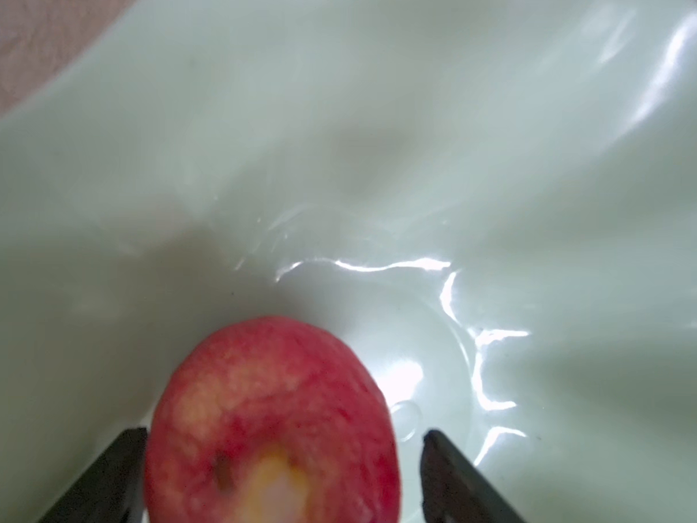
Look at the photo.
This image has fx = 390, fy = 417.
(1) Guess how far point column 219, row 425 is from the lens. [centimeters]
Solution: 7.3 cm.
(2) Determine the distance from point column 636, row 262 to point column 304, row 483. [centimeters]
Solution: 9.9 cm.
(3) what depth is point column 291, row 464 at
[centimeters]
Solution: 7.3 cm.
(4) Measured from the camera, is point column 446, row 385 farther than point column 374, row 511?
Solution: Yes.
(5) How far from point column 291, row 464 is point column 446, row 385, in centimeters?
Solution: 8.5 cm.
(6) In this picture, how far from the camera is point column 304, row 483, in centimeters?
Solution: 7.3 cm.
